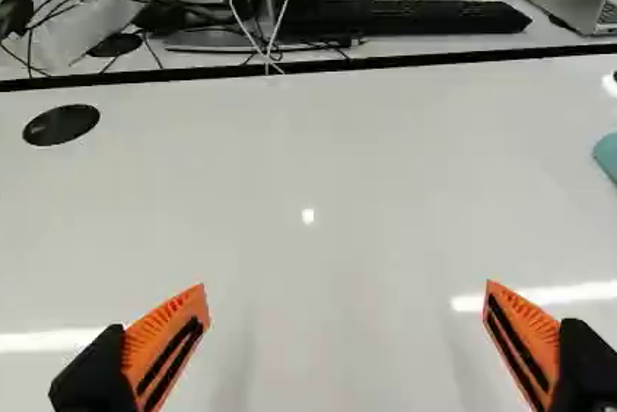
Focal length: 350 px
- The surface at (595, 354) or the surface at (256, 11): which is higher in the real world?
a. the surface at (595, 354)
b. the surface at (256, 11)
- a
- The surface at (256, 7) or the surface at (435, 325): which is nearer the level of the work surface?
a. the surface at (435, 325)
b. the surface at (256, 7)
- a
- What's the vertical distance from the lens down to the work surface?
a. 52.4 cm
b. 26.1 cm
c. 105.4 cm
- b
